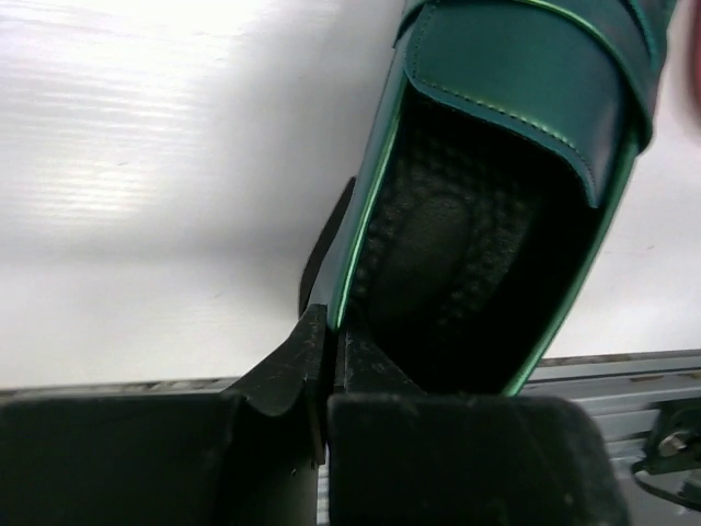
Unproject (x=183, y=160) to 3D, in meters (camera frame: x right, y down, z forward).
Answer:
(-0.072, -0.046, 0.179)

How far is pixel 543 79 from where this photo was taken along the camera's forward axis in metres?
0.10

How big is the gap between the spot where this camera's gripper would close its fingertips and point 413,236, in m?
0.04

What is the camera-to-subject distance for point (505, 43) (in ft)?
0.35

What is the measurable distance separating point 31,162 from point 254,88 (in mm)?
93

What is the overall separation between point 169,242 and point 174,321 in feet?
0.14

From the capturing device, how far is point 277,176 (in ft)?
0.63

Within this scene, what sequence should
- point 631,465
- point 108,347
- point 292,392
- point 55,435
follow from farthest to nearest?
point 631,465, point 108,347, point 292,392, point 55,435

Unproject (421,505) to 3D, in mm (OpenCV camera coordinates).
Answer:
(5, 16, 29)

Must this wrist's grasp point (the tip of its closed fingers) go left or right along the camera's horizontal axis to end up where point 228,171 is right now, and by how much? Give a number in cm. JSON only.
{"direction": "left", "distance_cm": 4.8}

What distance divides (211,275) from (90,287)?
0.05 metres

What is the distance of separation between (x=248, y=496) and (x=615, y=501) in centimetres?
3.7

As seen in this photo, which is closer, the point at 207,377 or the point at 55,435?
the point at 55,435

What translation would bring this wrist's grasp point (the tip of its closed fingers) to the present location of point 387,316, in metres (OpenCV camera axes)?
(0.019, 0.002, 0.017)

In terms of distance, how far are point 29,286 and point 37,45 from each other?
9.9 cm

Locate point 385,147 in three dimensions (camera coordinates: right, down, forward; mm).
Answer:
(8, -32, 112)

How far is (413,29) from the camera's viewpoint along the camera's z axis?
11.4cm

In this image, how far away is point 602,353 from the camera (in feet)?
0.94

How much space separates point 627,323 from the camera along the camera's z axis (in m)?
0.28

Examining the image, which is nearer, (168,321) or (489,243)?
(489,243)

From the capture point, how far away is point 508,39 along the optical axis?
0.347 feet

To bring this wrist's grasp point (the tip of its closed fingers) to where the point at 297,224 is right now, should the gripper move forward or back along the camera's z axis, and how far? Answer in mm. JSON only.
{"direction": "forward", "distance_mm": 53}

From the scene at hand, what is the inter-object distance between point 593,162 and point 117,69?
167mm

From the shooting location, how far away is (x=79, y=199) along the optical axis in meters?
0.18

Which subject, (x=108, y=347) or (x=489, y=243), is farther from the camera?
(x=108, y=347)

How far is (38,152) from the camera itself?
16.6 centimetres

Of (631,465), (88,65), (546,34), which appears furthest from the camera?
(631,465)
